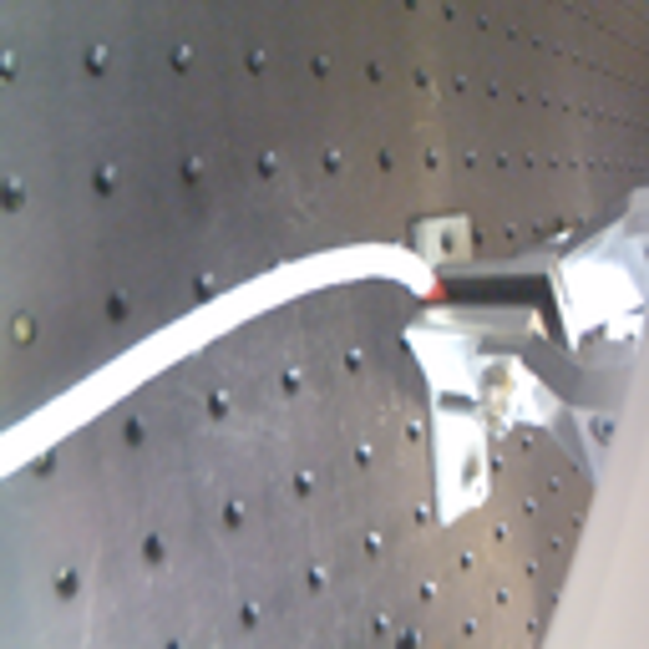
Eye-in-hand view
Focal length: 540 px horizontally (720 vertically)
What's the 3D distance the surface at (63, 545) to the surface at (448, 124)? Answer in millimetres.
Roughly 181 millimetres.
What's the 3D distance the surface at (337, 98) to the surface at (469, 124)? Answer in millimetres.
Roughly 73 millimetres.
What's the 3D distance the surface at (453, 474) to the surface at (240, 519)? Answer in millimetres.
Roughly 94 millimetres.
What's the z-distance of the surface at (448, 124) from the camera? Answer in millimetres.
Looks like 213 millimetres.
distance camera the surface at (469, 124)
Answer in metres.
It's about 0.221 metres away.
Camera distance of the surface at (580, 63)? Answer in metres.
About 0.292 metres.
